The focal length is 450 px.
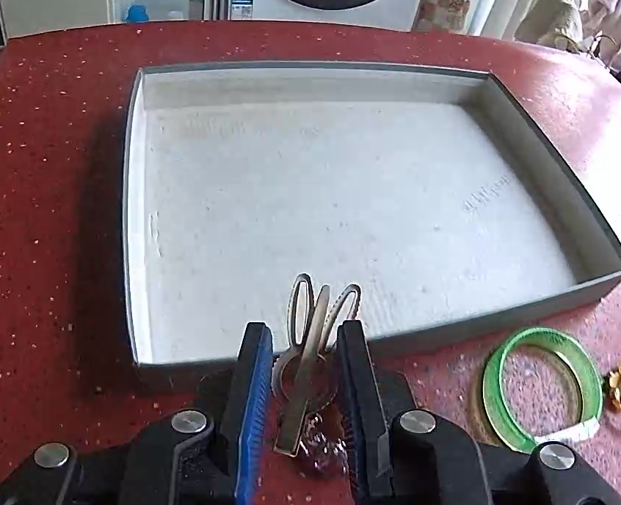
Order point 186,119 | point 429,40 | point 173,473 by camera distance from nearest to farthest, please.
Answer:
point 173,473 < point 186,119 < point 429,40

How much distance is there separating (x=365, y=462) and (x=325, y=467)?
0.117 meters

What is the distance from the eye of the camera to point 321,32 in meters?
0.415

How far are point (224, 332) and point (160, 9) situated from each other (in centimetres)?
113.8

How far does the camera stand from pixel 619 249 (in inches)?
9.87

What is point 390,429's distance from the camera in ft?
0.277

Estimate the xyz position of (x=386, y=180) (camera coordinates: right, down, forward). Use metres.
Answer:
(0.050, -0.046, 0.291)

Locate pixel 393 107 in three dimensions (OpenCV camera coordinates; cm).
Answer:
(6.6, -11.5, 34.5)

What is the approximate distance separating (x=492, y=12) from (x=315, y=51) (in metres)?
1.074

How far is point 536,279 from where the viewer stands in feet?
0.863

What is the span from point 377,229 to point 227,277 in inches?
3.65

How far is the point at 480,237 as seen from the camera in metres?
0.274

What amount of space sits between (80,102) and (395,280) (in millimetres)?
263

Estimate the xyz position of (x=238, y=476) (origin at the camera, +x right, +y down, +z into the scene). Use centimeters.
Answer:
(-1.3, 4.0, 7.4)

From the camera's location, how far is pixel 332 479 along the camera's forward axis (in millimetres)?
182

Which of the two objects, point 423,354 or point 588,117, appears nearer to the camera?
point 423,354

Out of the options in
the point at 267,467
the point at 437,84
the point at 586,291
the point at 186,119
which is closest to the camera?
the point at 267,467

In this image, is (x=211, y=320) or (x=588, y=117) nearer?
(x=211, y=320)

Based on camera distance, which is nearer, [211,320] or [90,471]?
[90,471]

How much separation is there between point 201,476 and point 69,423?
141mm

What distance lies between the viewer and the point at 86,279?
220 millimetres

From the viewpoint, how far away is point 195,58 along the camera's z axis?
0.356 metres

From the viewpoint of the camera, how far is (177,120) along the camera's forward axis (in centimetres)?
29.7
